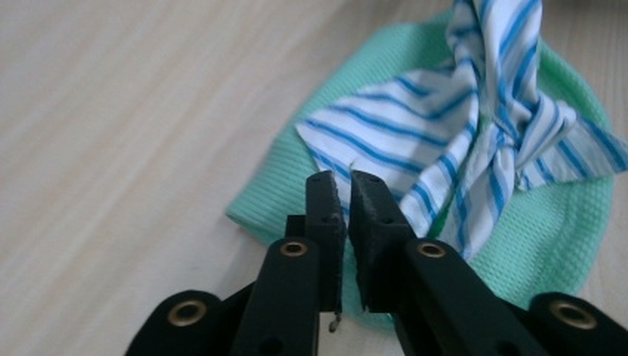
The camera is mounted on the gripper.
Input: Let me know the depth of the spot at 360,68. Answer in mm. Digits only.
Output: 172
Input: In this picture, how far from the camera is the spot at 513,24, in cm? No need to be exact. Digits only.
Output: 13
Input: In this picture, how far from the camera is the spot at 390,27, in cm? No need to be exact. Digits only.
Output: 19
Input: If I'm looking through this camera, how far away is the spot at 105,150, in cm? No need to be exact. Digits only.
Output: 16
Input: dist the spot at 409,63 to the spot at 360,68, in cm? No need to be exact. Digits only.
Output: 3
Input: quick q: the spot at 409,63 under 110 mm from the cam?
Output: nope
